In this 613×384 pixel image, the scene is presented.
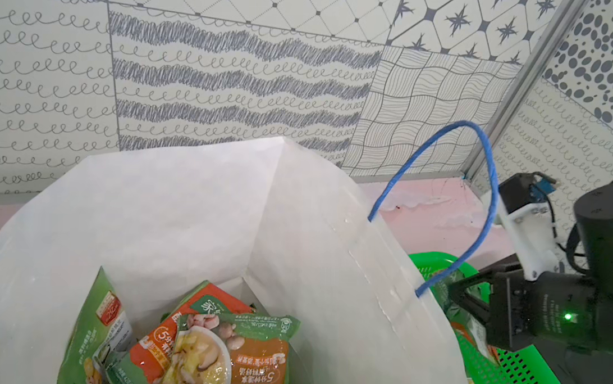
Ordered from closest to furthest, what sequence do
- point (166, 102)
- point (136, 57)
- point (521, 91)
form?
point (136, 57)
point (166, 102)
point (521, 91)

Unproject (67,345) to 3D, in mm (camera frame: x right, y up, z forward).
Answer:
(-183, -111, 296)

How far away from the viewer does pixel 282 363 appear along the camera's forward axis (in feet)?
1.14

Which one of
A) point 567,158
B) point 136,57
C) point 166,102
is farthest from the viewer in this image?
point 567,158

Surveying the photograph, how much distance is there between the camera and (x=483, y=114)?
0.88 metres

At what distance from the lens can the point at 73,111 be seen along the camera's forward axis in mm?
549

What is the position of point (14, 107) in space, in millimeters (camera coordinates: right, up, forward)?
(-375, 100, 522)

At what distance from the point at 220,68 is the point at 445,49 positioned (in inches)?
16.41

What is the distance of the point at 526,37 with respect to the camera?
773 mm

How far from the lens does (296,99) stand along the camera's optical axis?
0.66 metres

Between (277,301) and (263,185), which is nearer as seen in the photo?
(263,185)

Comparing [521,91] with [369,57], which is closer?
[369,57]

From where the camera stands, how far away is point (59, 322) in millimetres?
282

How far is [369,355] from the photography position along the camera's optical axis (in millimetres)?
308

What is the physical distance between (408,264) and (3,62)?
52.3 cm

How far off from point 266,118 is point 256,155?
334mm

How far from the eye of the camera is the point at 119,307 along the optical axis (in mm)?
364

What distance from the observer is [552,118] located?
795 millimetres

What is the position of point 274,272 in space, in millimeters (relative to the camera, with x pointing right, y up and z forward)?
(-35, -86, 422)

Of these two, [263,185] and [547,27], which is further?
[547,27]

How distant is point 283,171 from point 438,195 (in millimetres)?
592

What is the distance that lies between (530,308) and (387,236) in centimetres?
14.6

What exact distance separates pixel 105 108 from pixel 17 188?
18.0cm
